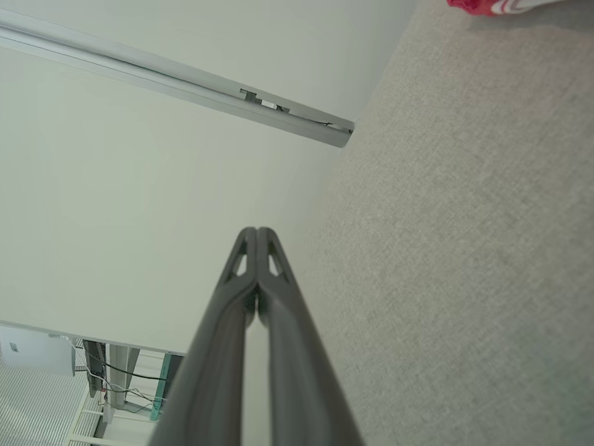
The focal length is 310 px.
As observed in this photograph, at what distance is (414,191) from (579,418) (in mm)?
153

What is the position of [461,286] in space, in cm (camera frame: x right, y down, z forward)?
(9.1, 3.6, 18.0)

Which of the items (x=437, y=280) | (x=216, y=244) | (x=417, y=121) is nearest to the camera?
(x=437, y=280)

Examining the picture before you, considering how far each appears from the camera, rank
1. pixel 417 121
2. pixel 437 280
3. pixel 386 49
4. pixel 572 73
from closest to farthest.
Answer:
pixel 572 73 < pixel 437 280 < pixel 417 121 < pixel 386 49

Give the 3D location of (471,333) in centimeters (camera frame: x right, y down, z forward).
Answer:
(9.1, 5.8, 16.9)

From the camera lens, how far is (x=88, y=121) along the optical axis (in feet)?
2.02

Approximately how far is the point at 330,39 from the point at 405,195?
47.7 cm

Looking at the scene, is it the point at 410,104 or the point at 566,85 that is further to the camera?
the point at 410,104

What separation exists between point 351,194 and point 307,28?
412 millimetres

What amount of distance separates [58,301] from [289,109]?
38.63 inches

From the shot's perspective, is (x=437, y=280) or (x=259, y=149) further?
(x=259, y=149)

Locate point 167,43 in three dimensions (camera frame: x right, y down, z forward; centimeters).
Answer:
(-25.2, -35.2, 55.6)

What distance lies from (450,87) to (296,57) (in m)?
0.45

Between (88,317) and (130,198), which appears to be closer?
(130,198)

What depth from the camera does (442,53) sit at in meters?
0.25

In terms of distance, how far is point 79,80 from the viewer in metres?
0.57

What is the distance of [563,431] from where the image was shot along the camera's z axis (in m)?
0.12

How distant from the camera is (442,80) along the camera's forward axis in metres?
0.24

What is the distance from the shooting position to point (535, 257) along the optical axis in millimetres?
149

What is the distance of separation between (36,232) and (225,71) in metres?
0.70

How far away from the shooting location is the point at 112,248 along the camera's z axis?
0.83m

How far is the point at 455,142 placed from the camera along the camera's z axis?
0.21 meters

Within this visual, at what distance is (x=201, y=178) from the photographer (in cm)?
73.5
